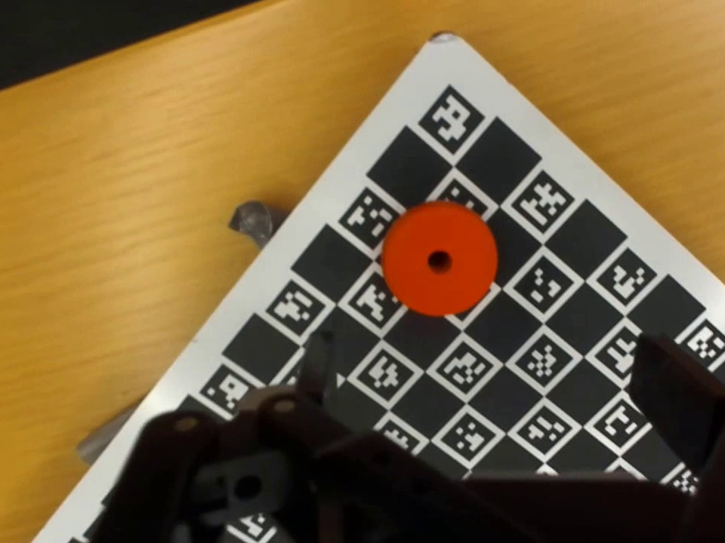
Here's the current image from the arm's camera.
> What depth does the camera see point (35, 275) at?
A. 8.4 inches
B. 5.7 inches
A.
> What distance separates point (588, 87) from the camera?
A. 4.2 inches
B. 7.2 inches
B.
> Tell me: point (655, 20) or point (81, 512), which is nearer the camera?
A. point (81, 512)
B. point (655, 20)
B.
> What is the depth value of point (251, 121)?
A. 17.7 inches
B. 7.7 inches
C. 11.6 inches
B.
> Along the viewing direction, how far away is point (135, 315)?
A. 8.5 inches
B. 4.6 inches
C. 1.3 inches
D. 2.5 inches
A.
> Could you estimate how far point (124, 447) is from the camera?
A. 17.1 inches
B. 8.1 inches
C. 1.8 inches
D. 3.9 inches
B.
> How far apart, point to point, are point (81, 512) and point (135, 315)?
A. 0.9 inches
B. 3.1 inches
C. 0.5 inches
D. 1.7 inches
B.
